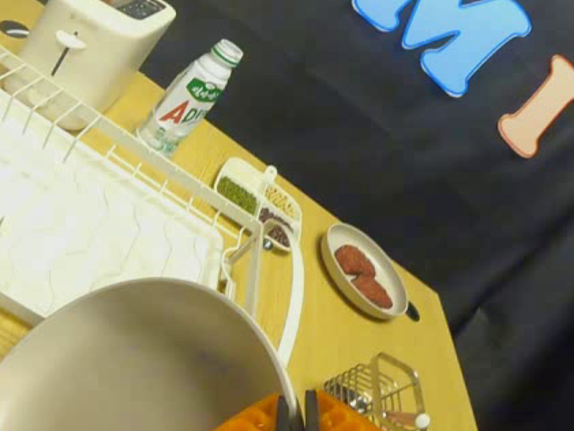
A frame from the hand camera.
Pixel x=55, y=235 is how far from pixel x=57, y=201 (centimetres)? 4.4
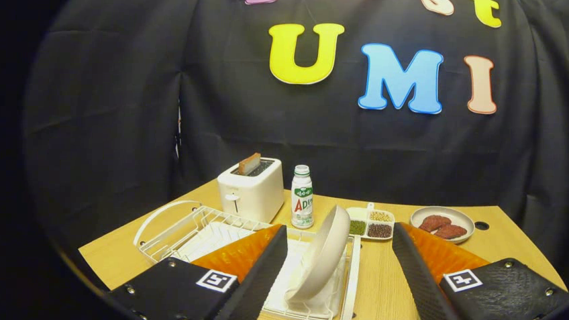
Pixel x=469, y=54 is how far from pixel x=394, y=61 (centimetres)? 36.3
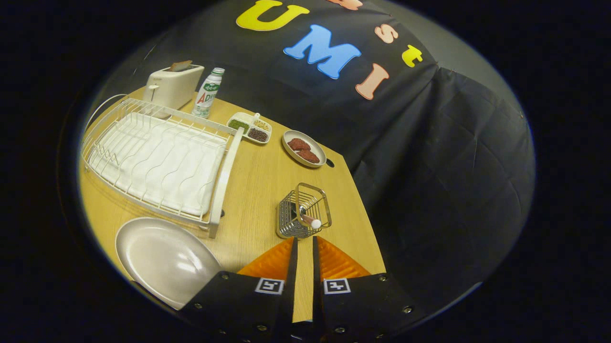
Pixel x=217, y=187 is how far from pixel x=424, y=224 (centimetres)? 93.4
